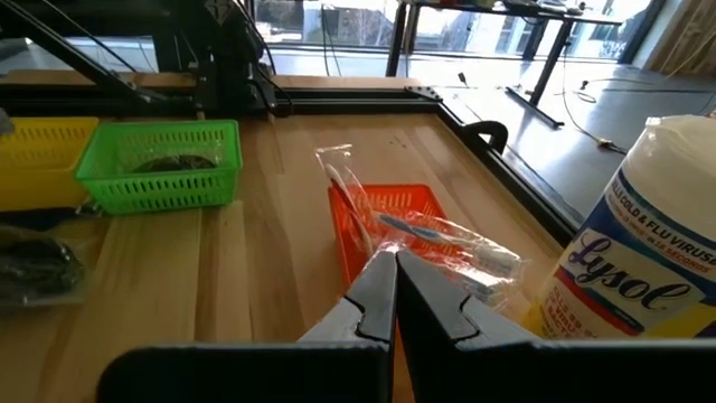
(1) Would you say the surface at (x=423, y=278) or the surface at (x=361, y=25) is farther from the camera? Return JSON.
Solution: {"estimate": "surface at (x=361, y=25)"}
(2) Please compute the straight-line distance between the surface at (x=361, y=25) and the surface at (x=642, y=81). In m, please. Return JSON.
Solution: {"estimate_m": 3.49}
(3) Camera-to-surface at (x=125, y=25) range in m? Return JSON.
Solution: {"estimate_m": 0.78}
